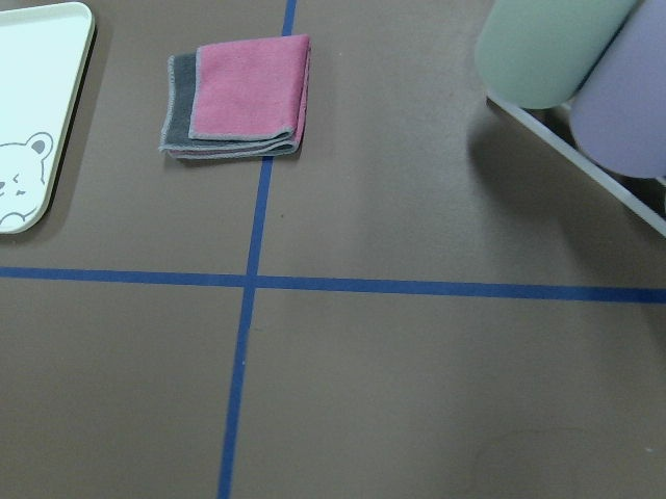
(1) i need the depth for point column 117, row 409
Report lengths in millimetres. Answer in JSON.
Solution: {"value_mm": 384}
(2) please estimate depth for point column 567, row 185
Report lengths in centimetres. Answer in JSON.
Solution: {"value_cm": 34.7}
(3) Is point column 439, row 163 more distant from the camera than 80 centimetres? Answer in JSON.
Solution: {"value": false}
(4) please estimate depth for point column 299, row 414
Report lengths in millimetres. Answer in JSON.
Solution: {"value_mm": 348}
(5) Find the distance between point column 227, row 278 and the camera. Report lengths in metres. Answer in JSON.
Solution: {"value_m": 0.392}
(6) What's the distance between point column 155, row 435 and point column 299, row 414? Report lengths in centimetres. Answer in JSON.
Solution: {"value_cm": 11.7}
